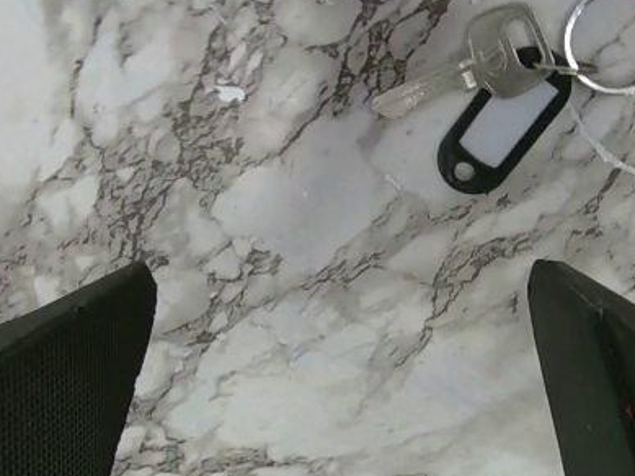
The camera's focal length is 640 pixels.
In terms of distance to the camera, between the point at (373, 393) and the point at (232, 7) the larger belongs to the point at (373, 393).
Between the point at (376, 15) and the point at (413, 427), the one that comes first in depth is the point at (376, 15).
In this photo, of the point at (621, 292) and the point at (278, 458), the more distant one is the point at (278, 458).
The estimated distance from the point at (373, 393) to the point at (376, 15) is 133 mm.
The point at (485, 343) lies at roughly 215 mm from the camera.
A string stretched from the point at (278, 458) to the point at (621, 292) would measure 146 mm.
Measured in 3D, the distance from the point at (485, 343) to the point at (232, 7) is 135 mm.
